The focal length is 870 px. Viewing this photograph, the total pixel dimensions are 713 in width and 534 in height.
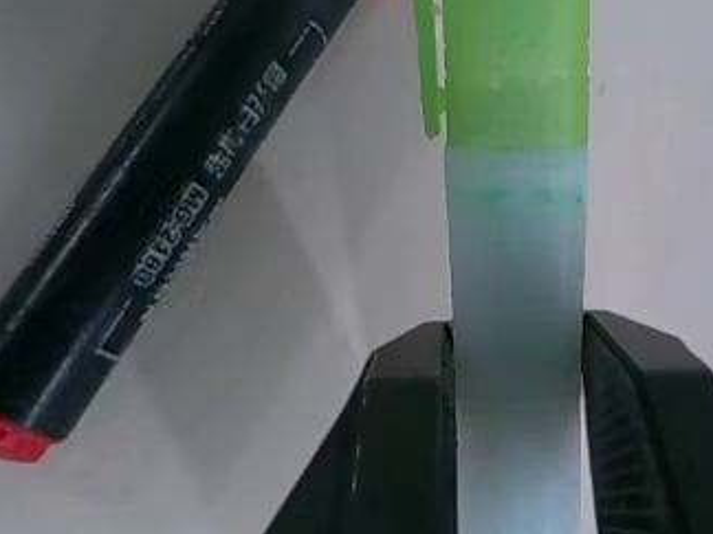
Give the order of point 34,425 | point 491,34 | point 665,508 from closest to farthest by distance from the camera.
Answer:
1. point 665,508
2. point 491,34
3. point 34,425

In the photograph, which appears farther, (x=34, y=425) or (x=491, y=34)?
(x=34, y=425)

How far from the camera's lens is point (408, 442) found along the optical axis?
69mm

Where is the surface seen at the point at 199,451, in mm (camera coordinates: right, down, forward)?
(-25, 30, 146)

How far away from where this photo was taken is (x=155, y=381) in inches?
5.85

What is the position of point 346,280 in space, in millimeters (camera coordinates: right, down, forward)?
(-1, 2, 148)

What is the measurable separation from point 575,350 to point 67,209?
3.23 inches

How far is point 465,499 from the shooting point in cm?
9.9

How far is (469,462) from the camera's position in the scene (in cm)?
9.8

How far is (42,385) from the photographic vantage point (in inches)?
5.15

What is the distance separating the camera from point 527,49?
0.086m

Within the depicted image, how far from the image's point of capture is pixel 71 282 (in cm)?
13.1

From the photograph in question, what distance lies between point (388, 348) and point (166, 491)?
0.241 feet

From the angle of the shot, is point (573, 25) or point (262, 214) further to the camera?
point (262, 214)

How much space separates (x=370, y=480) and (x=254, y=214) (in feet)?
0.293

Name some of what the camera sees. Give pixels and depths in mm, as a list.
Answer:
- green marker (511, 75): 87 mm
- red marker (174, 249): 136 mm

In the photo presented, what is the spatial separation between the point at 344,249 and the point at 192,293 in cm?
2.6

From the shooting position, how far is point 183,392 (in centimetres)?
14.8
